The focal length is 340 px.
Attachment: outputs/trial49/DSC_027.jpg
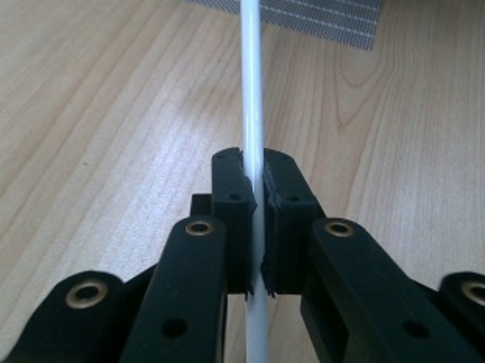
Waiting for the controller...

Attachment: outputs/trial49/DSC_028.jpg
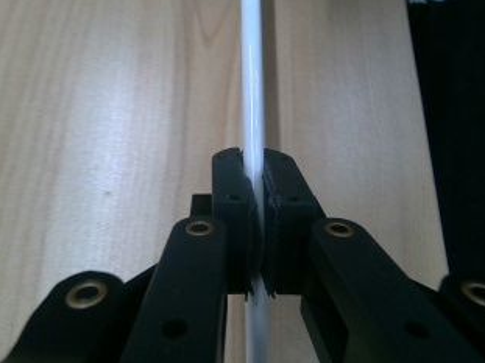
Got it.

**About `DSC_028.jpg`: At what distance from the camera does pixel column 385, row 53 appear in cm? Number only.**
16.4

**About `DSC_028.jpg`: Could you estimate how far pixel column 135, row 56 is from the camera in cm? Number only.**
15.1

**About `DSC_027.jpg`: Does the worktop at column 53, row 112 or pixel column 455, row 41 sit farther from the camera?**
pixel column 455, row 41

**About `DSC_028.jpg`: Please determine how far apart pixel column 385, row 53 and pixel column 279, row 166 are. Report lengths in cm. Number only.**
10.2

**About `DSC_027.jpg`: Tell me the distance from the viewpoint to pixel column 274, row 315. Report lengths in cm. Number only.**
12.4

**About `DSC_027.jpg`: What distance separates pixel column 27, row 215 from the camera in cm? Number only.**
13.6

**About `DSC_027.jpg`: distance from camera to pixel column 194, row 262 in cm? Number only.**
6.6

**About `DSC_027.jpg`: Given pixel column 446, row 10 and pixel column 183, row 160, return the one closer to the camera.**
pixel column 183, row 160

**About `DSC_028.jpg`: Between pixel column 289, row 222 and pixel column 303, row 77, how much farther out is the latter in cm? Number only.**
7.3

